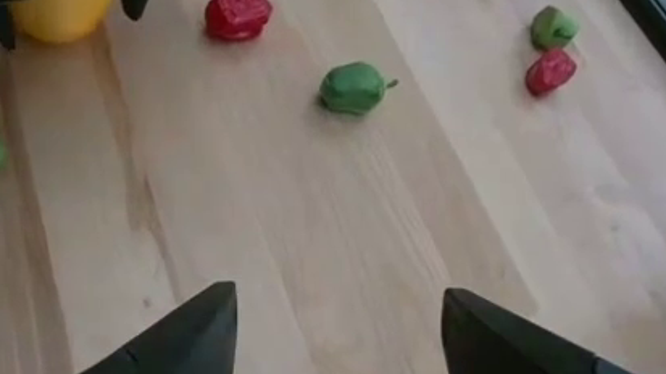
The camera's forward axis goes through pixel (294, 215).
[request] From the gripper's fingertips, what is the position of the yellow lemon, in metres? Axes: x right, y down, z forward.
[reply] (-0.119, -0.111, 0.128)
